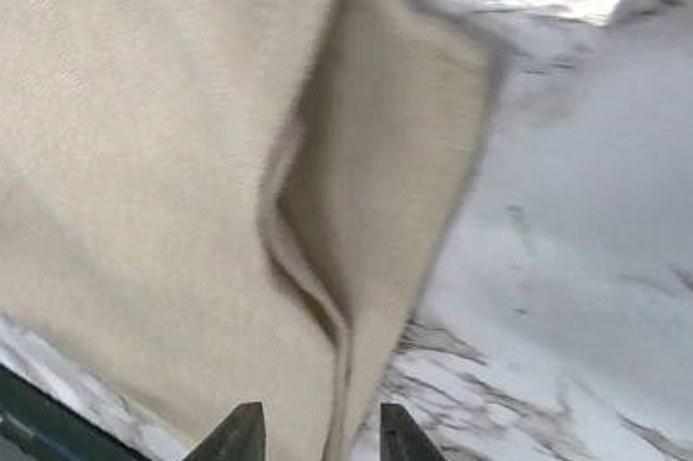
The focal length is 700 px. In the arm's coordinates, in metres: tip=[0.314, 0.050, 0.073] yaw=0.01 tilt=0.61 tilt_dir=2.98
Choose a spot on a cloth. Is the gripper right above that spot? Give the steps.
Cloth: pixel (81, 68)
Where the gripper would land: (454, 269)
Error right in the image ≈ -0.134 m
Error up in the image ≈ 0.022 m
Image right, in the arm's axes = (cos(yaw), sin(yaw)) = (cos(0.01), sin(0.01)) = (1.000, 0.010)
Image up, in the arm's axes = (-sin(yaw), cos(yaw)) = (-0.010, 1.000)
Move = error right * image right + error up * image up = -0.134 * (1.000, 0.010) + 0.022 * (-0.010, 1.000) = (-0.134, 0.021) m
Target = tip + move = (0.314, 0.050) + (-0.134, 0.021) = (0.180, 0.071) m
Length of the move = sqrt((-0.134)^2 + 0.021^2) = 0.136 m
Lined up (within 0.02 m)? 0.136 >= 0.02, so no
